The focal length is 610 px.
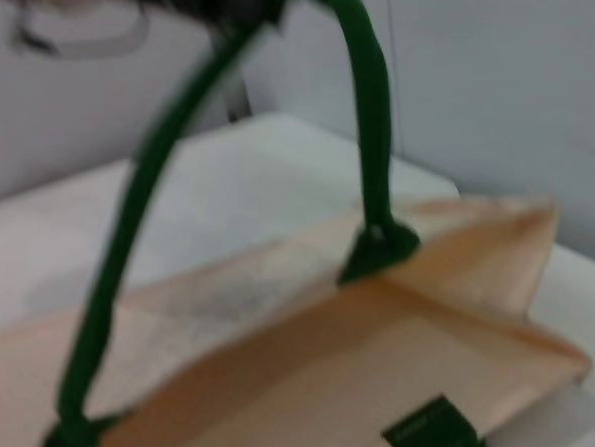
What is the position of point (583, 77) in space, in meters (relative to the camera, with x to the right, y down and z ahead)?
(0.206, -0.105, 0.436)

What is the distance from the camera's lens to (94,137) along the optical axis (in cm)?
86.7

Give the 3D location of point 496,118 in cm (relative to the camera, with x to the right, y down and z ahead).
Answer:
(17.4, -9.2, 53.2)

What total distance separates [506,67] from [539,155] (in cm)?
7.7

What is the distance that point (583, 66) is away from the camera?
43.3 cm

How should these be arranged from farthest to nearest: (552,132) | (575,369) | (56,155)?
(56,155) > (552,132) > (575,369)

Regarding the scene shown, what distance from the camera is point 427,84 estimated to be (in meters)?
0.596

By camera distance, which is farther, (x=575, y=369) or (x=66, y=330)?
(x=66, y=330)

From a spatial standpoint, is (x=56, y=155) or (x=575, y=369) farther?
(x=56, y=155)

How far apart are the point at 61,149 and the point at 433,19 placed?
0.539 m

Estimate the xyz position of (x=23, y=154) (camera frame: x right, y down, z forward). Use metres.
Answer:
(-0.361, -0.091, 0.819)

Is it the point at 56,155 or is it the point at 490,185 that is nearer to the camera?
the point at 490,185

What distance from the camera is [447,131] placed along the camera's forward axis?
599mm

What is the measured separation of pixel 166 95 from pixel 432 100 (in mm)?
461

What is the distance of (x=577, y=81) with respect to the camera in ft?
1.451

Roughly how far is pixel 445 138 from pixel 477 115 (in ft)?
0.188

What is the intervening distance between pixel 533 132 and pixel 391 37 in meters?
0.194

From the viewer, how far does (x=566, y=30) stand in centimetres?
43.4

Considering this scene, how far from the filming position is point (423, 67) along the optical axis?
593mm

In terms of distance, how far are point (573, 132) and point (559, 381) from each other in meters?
0.207

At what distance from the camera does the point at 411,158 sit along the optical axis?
0.673 m

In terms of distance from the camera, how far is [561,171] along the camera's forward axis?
1.608 ft

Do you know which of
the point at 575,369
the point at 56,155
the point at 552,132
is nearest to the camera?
the point at 575,369
